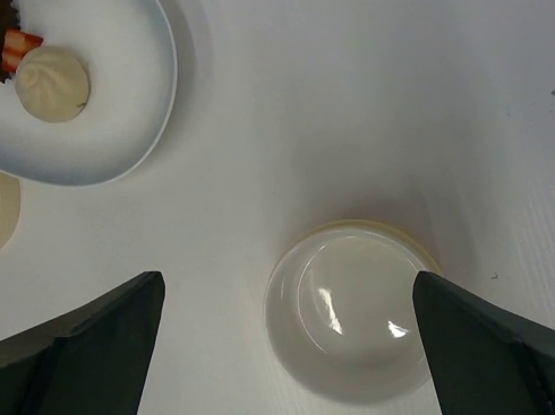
To line up sideways with the lunch box @ (350, 311), should the gripper move to the left or to the right? Right
Given the location of the beige dumpling @ (52, 83), what camera-frame translation (left/right, up/down, forward/back) would bring the lunch box @ (350, 311) to it? I need it in centimeters. A rough figure will do. Left 22 centimetres, up 17 centimetres, forward 2 centimetres
Does the straight-line distance between the gripper's fingertips and the dish @ (141, 84) exceed 50 centimetres? No
